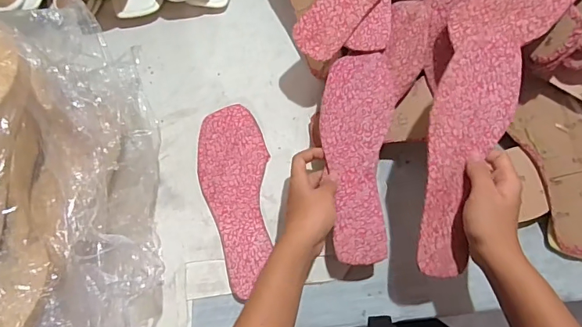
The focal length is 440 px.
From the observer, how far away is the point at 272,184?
563 millimetres

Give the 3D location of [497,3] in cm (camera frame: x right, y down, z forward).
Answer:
(21.4, -16.5, 45.5)

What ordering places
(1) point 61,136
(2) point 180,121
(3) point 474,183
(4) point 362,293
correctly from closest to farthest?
1. (3) point 474,183
2. (1) point 61,136
3. (4) point 362,293
4. (2) point 180,121

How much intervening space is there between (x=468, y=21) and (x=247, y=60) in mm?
289

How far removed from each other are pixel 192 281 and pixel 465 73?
1.257 feet

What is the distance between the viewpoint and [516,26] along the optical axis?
44.0cm

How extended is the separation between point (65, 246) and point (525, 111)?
19.75 inches

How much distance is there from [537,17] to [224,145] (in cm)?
37.6

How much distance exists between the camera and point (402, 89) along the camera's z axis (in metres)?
0.506

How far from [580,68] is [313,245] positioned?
329 mm

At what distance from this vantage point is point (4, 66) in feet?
1.260

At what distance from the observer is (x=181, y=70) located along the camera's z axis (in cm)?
61.5

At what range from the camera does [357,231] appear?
19.36 inches

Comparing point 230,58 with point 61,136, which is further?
point 230,58

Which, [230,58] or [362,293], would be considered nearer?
[362,293]

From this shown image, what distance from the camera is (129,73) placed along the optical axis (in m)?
0.535

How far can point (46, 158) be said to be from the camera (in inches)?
18.54

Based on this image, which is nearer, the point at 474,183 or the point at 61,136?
the point at 474,183

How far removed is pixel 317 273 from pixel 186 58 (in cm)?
34.5

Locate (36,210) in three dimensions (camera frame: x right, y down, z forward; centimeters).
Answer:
(-26.8, 5.0, 46.3)

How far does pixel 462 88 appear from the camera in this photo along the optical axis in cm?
42.9

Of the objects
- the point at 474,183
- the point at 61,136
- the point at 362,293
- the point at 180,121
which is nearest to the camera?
the point at 474,183

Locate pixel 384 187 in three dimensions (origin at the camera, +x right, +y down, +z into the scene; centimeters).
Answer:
(11.7, 3.0, 55.2)
